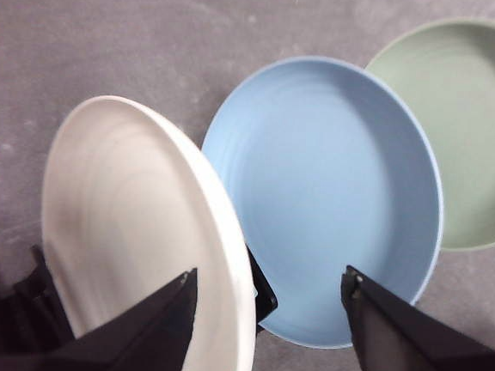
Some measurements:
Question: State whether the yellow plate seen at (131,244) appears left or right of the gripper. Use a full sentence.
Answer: To bring the tool in line with the yellow plate seen at (131,244), nudge it left.

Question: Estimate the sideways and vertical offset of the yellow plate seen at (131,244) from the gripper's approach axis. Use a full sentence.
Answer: The alignment correction needed for the yellow plate seen at (131,244) in the end effector's frame is 84 mm to the left and 36 mm down.

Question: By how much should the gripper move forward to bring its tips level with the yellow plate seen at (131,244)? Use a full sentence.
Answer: In the pointing direction, the distance still to close between the jaws and the yellow plate seen at (131,244) is 98 mm.

